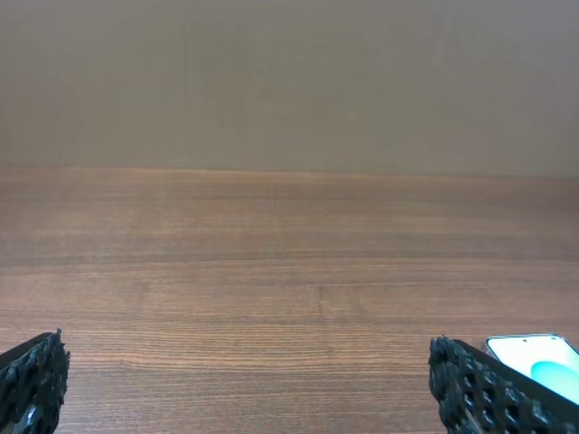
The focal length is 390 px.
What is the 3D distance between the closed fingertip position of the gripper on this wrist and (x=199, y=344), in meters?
0.240

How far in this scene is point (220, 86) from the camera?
0.565m

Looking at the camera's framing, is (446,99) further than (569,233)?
Yes

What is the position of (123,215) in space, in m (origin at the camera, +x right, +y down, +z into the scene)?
(-0.212, -0.002, 0.483)

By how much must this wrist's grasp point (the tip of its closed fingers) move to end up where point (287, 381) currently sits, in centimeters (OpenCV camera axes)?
(0.7, 8.9, 19.8)

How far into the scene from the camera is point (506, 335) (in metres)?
0.354

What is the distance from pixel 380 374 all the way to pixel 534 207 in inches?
16.46

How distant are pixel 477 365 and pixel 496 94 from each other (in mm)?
633

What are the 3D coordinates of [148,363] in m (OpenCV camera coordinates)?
(-0.109, 0.114, 0.293)

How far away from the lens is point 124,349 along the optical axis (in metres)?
0.302

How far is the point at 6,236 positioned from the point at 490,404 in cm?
50.0

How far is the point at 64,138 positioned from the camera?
1.899 ft

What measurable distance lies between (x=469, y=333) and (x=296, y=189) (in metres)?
0.306

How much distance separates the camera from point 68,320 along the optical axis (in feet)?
1.059

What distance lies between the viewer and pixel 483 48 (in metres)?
0.577

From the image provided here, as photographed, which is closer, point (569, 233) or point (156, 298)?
point (156, 298)

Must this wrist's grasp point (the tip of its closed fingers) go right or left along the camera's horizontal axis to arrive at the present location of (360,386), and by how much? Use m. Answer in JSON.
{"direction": "right", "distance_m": 0.061}

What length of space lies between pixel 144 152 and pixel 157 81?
11.5 centimetres

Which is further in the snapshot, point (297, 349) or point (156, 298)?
point (156, 298)

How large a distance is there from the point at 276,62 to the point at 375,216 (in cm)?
25.7

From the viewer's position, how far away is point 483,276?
1.410 ft

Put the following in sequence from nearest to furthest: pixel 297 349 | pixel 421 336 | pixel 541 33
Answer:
1. pixel 297 349
2. pixel 421 336
3. pixel 541 33

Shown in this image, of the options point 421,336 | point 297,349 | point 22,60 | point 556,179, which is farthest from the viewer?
point 556,179

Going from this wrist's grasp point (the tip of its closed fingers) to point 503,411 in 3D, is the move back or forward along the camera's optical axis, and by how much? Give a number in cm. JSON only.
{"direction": "back", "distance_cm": 1.9}

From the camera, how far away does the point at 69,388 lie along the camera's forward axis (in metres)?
0.267

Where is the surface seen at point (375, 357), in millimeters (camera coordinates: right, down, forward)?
(69, 113, 321)

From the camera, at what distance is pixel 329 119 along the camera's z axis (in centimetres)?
60.7
